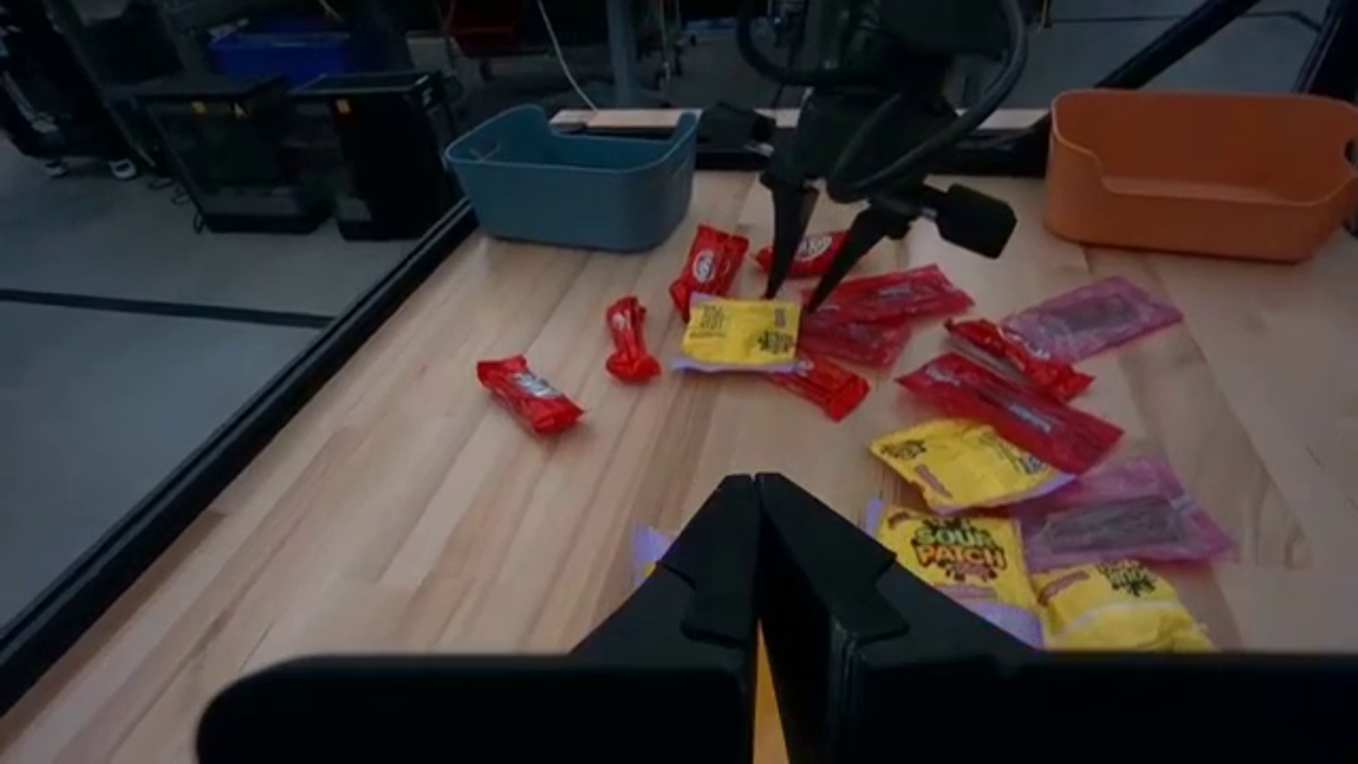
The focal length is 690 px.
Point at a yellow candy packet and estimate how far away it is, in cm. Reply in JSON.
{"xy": [743, 330], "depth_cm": 46.3}
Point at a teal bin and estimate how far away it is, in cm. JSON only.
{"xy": [582, 192], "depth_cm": 54.7}
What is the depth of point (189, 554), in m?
0.369
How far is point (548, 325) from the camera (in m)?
0.512
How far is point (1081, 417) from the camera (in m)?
0.386
